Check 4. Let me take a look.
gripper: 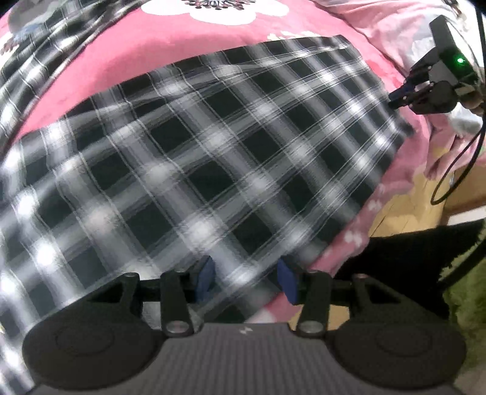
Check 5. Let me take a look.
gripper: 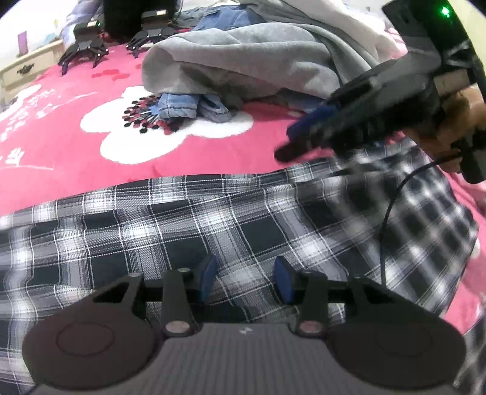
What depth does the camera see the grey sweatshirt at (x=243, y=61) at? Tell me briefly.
Roughly 0.23 m.
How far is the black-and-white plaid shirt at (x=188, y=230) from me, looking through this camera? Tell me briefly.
0.17 m, roughly.
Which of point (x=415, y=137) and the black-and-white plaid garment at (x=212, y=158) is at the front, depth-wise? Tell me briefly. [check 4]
The black-and-white plaid garment at (x=212, y=158), I think.
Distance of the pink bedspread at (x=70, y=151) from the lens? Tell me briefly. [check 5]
Close to 0.22 m.
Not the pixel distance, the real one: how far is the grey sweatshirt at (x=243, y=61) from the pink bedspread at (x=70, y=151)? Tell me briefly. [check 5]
Around 0.24 m, point to point.
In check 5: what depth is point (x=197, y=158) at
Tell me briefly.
The depth is 0.23 m.
